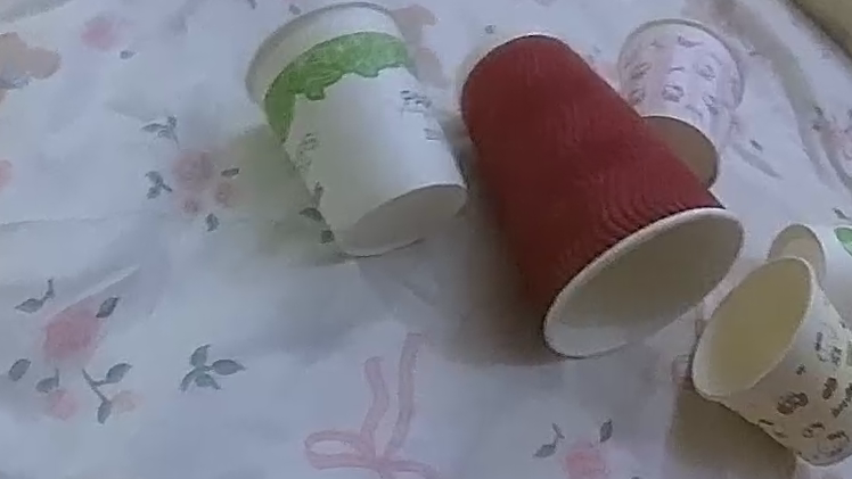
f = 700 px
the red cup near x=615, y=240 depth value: 214 mm
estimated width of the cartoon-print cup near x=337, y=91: 56 mm
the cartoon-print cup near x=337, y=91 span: 96 mm
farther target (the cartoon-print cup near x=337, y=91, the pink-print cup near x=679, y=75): the pink-print cup
